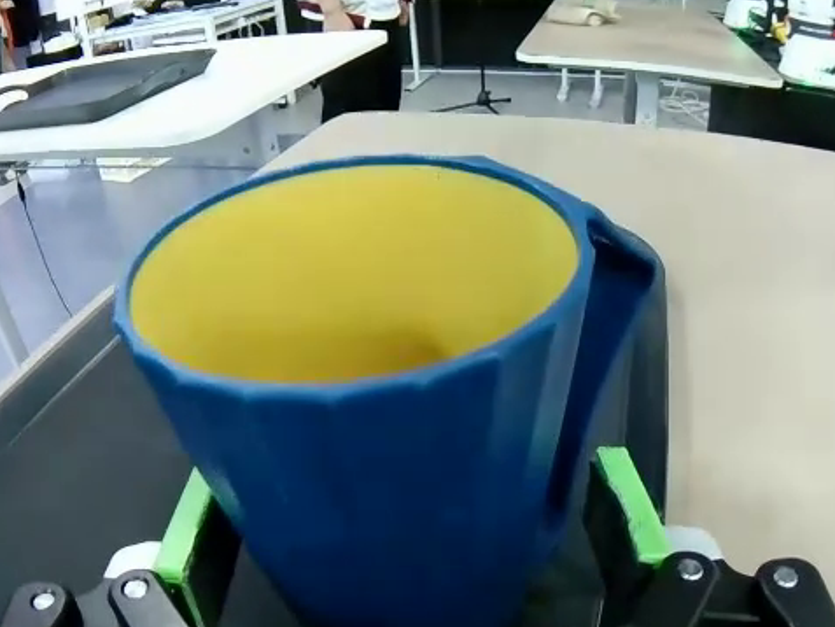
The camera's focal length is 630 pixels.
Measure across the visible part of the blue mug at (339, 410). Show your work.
True span ≈ 8.8 cm
Endpoints: (259, 561), (476, 157)
Span in the image = sqrt((476 - 259)^2 + (561 - 157)^2) = 459 px
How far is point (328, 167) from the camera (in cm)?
13.4
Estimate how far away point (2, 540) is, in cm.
18.6
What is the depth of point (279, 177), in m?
0.131
